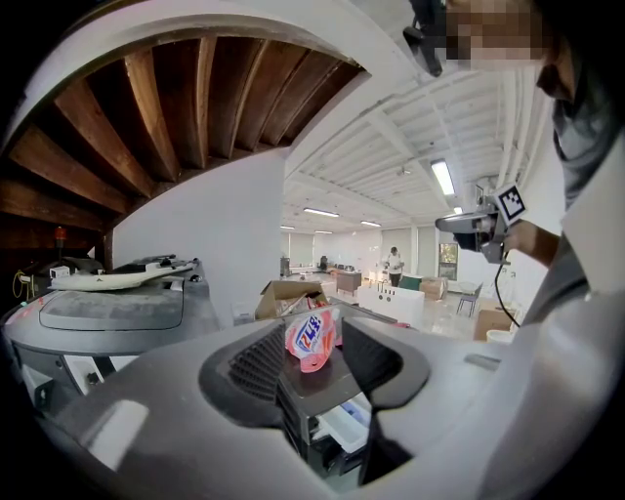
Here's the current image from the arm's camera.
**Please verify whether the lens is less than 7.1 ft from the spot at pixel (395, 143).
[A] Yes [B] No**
[A] Yes

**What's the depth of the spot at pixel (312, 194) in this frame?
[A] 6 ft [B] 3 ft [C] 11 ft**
[C] 11 ft

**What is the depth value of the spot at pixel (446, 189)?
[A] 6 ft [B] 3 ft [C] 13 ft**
[A] 6 ft

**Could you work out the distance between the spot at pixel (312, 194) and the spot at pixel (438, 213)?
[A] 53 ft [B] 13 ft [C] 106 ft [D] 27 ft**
[B] 13 ft

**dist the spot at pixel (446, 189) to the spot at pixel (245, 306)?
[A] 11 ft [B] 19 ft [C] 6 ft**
[A] 11 ft

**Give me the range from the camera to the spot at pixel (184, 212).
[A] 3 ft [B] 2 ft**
[A] 3 ft

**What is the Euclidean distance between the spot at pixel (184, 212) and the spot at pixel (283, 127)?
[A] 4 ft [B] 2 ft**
[A] 4 ft

